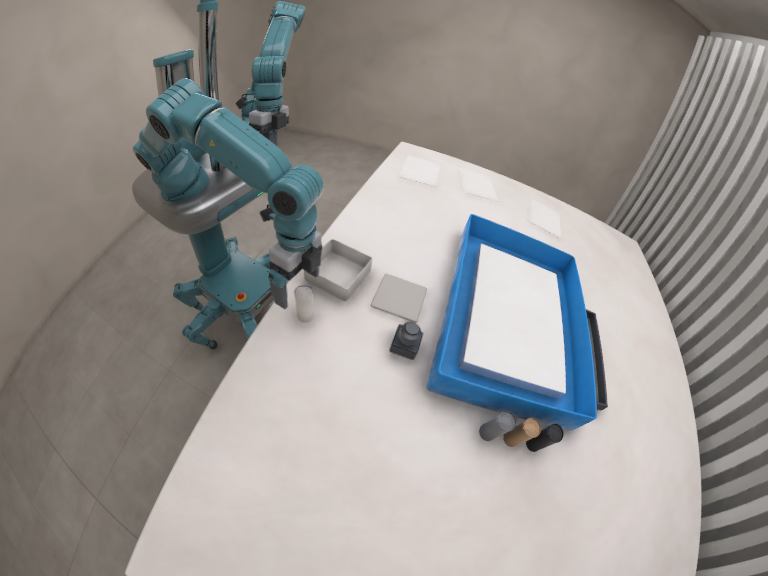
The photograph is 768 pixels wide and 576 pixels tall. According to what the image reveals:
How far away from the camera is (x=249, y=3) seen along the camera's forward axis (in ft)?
5.407

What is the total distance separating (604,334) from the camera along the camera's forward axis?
796mm

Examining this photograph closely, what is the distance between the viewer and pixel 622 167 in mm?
2153

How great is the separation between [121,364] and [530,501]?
179.2cm

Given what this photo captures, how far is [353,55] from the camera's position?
2.293 meters

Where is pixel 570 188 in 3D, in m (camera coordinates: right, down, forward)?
(1.911, -1.020, 2.555)

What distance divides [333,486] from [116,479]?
1247 millimetres

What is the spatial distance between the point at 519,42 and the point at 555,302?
2442 mm

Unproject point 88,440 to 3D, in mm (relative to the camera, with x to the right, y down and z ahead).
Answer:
(-1429, 737, 806)

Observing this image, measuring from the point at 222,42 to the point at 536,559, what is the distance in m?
3.413

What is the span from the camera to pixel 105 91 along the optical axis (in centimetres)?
100.4

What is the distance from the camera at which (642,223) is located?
147.5cm

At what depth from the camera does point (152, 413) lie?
3.329 feet

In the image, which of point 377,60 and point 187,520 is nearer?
point 187,520

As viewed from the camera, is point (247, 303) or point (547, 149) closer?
point (247, 303)

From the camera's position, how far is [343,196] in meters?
2.277

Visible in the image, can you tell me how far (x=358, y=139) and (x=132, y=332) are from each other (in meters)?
2.765

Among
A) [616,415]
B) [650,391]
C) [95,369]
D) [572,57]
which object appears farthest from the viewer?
[572,57]

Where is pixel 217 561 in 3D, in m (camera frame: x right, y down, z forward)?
(-0.290, 0.476, 0.309)

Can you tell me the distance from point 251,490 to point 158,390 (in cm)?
108.3

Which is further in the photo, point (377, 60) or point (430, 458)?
point (377, 60)

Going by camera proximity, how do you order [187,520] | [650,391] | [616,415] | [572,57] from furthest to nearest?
[572,57], [650,391], [616,415], [187,520]

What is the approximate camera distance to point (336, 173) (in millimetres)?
2504
